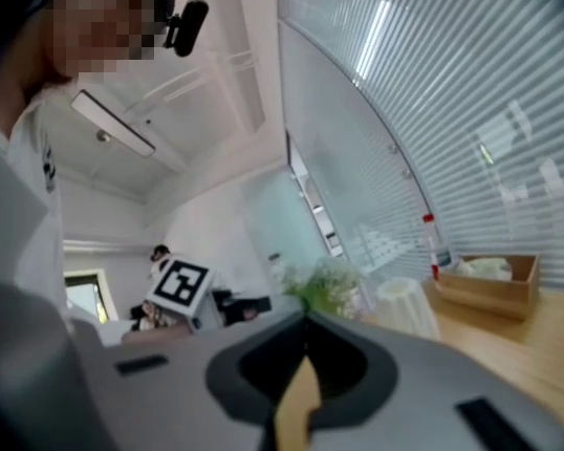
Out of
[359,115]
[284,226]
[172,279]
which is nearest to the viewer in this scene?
[172,279]

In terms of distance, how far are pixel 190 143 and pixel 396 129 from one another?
132.20 inches

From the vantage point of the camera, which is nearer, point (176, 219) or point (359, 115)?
point (359, 115)

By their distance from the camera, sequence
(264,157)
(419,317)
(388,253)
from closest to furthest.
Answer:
(419,317), (388,253), (264,157)

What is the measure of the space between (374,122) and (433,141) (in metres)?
0.24

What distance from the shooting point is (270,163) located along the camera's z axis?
8.873 feet

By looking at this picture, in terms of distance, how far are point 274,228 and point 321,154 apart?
5.070 feet

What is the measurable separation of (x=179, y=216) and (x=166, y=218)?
35.2 centimetres

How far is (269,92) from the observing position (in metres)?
1.79

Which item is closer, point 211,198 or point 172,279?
point 172,279

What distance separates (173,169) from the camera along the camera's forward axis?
2.74 meters

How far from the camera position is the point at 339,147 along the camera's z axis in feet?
2.68

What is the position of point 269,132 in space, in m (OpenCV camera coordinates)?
(-0.270, -1.821, 2.910)

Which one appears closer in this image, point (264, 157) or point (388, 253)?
point (388, 253)

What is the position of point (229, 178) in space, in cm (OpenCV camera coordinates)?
(-97.4, -85.2, 283.0)

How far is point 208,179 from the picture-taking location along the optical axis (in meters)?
2.88

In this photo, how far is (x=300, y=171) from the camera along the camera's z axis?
268.2cm

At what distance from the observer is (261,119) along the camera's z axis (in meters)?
2.84

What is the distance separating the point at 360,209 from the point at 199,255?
2627mm

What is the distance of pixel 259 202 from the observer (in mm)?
2579

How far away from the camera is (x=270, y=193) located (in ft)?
8.46

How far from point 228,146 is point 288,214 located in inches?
74.38

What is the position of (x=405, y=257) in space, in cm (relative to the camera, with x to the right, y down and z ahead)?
(54.4, 13.8, 56.6)
